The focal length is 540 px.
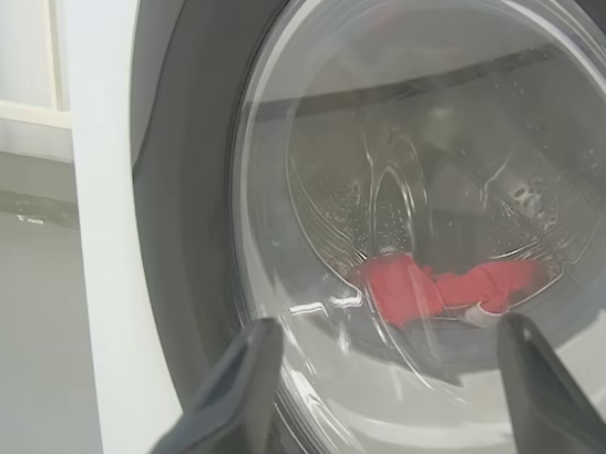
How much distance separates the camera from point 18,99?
4.616 feet

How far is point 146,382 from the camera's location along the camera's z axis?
52.1 centimetres

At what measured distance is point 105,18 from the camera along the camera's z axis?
1.344 ft

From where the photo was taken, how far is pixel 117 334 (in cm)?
50.6

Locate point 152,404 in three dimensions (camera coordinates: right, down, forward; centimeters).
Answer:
(-14.3, 17.1, 52.9)

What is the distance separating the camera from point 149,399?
529 millimetres

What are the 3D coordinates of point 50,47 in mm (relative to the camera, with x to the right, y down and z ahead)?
(-548, -393, 1318)

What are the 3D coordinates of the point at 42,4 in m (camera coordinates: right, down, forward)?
(-0.565, -0.485, 1.323)

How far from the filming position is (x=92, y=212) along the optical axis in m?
0.467

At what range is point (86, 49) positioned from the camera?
419 millimetres

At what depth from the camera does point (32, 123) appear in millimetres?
1469

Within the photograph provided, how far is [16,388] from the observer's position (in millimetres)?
878
